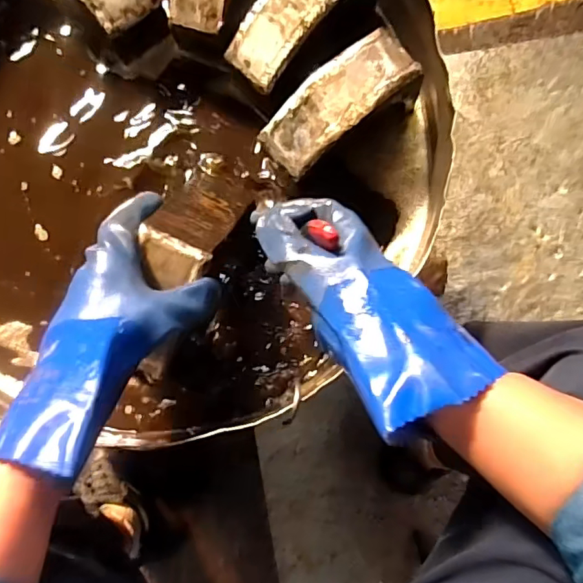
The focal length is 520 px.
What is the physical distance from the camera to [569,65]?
83.9 cm

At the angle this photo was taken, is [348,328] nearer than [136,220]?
Yes

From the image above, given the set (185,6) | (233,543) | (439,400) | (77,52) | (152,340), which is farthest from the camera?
(233,543)

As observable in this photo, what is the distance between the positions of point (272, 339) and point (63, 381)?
22.5cm

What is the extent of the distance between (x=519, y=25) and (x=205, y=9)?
1.927 feet

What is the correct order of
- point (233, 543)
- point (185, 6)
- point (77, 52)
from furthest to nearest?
point (233, 543) → point (77, 52) → point (185, 6)

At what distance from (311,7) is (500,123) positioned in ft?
1.53

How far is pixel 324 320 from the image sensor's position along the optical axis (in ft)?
1.18

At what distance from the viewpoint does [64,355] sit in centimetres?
35.9

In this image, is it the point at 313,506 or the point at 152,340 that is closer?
the point at 152,340

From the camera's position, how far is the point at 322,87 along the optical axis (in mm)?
482

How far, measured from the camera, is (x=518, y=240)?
2.649 ft

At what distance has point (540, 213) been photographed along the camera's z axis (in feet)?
2.69

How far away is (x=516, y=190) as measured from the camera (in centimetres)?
82.6

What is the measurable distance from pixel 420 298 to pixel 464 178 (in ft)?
1.80

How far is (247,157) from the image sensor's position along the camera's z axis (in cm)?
55.1

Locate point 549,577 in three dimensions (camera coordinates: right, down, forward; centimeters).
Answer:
(17.5, 19.5, 32.8)

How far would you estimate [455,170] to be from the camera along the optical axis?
0.82 m

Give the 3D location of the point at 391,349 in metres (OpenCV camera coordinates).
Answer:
(0.063, 0.038, 0.321)

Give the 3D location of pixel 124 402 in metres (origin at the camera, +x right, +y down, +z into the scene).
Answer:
(-0.164, 0.113, 0.504)

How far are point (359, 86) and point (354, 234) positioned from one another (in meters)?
0.17

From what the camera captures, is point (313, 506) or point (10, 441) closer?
point (10, 441)

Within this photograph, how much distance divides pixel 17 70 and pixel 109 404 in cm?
38.7
